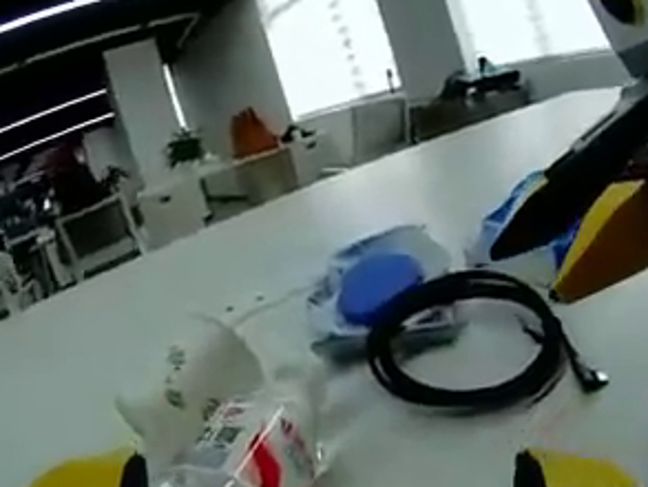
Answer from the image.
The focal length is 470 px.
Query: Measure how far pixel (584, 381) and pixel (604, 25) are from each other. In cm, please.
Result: The distance is about 19.0 cm.
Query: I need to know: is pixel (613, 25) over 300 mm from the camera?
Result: no
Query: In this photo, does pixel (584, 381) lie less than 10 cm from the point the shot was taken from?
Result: no
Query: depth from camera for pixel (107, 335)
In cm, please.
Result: Somewhere near 56.5 cm.
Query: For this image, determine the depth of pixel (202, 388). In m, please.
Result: The camera is 0.282 m from pixel (202, 388).
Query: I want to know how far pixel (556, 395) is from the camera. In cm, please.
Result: Pixel (556, 395) sits about 23.0 cm away.
